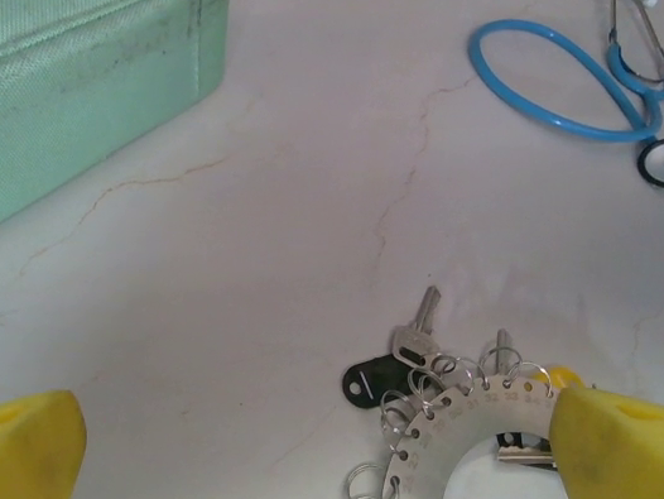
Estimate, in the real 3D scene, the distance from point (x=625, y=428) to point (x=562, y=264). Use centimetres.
26.5 cm.

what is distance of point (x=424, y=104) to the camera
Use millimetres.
370 mm.

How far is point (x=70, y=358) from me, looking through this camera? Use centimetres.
21.8 cm.

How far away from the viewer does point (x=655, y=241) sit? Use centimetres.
35.3 cm.

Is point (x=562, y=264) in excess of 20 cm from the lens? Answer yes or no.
Yes.

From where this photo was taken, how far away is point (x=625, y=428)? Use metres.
0.076 m.

